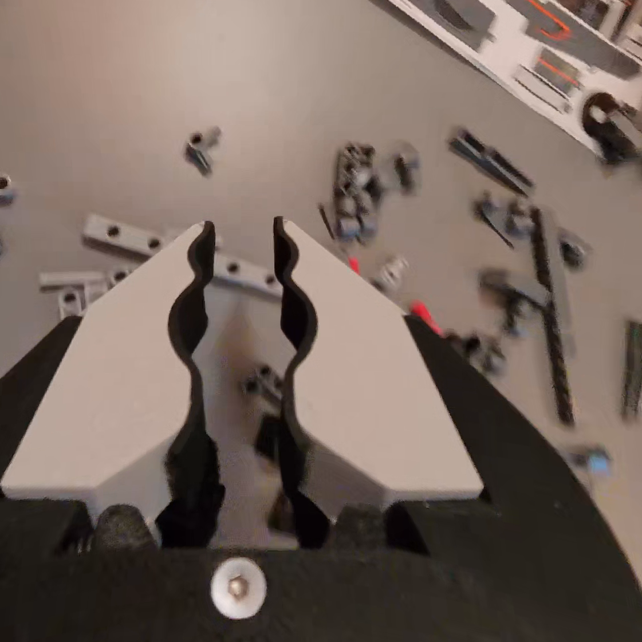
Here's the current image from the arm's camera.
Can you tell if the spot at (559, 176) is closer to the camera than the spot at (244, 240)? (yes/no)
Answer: No.
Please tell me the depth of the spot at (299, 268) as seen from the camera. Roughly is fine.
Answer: Roughly 11 cm.
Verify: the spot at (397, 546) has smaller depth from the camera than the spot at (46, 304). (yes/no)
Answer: Yes.
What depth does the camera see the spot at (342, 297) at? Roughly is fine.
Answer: Roughly 10 cm.
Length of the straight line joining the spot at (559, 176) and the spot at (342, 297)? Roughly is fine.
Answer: Roughly 19 cm.
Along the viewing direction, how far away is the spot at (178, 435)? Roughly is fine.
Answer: Roughly 7 cm.
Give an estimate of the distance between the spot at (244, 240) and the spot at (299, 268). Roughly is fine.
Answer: Roughly 9 cm.
